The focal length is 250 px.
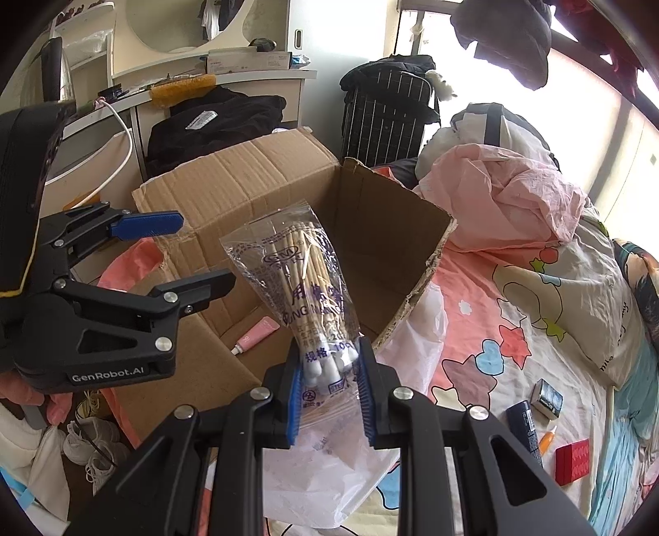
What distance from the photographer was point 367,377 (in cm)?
8.9

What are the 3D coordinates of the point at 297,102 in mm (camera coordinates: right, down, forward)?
(-91, -493, 567)

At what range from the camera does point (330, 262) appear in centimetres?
13.4

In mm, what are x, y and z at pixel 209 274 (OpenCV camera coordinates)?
(-66, -4, 127)

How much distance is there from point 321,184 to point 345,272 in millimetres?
138

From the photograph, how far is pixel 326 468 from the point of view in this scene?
18.1cm

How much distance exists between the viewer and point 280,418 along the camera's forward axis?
0.070 metres

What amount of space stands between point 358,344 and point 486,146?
511 millimetres

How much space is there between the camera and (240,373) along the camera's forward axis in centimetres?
12.3

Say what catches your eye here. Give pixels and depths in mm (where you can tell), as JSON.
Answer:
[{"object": "small box", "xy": [547, 398]}, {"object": "box floor", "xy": [264, 354], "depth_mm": 288}, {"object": "cartoon-print quilt", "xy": [515, 330], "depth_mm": 348}, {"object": "red box", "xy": [573, 460]}, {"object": "orange tube", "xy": [548, 441]}, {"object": "desk", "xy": [247, 78], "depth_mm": 414}]

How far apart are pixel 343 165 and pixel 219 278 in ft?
0.775

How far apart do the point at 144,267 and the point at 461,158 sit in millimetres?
600

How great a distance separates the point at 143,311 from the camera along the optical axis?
0.088 metres

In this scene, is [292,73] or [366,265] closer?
[366,265]

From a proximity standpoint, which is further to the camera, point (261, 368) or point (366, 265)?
point (366, 265)

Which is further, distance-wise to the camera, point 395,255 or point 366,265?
point 366,265

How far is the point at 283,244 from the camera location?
5.33 inches

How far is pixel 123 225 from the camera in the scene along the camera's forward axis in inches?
4.93
